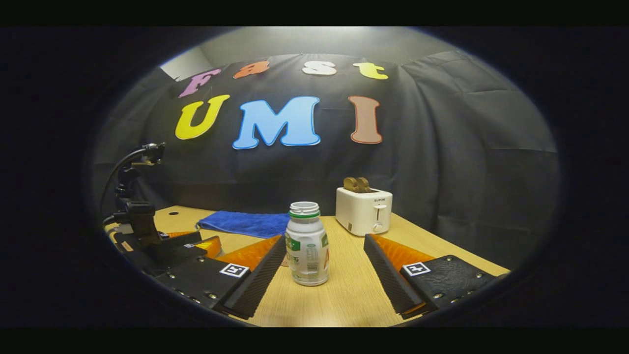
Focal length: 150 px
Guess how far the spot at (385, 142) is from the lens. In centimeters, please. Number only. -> 52.7
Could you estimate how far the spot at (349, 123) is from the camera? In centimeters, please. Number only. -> 51.2
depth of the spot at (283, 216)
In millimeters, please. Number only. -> 486
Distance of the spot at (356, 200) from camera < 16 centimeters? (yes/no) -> No
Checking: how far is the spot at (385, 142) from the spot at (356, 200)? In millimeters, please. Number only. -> 344
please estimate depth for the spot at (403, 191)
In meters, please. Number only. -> 0.560
